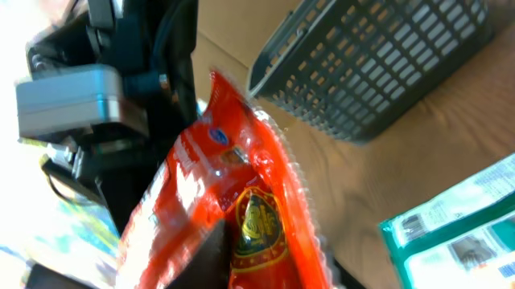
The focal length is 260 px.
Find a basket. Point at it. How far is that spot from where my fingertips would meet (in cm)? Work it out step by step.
Where the fingertips would meet: at (254, 238), depth ≈ 9.5 cm
Basket: at (358, 54), depth ≈ 45.3 cm
Ahead = object depth - fingertip depth = 45.3 - 9.5 = 35.8 cm
Right of the fingertips ≈ 18.0 cm
Down from the fingertips ≈ -18.9 cm
Straight-line distance = sqrt(ahead^2 + right^2 + down^2) = sqrt(35.8^2 + 18.0^2 + (-18.9)^2) = 44.3 cm
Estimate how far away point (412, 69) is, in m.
0.472
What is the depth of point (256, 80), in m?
0.621
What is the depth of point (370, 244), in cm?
43.2
